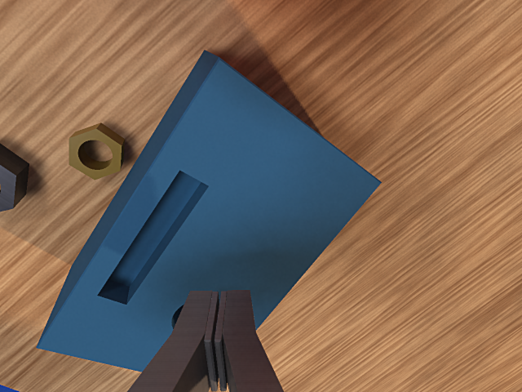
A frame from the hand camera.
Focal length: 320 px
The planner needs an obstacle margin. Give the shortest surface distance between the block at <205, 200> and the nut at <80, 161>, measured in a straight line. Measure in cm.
0.4
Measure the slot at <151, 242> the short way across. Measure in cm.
1.1
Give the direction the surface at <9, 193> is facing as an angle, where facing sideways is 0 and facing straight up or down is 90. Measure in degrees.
90
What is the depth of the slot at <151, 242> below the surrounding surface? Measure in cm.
1.0
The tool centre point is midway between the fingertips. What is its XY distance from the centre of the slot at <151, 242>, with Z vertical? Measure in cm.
2.8
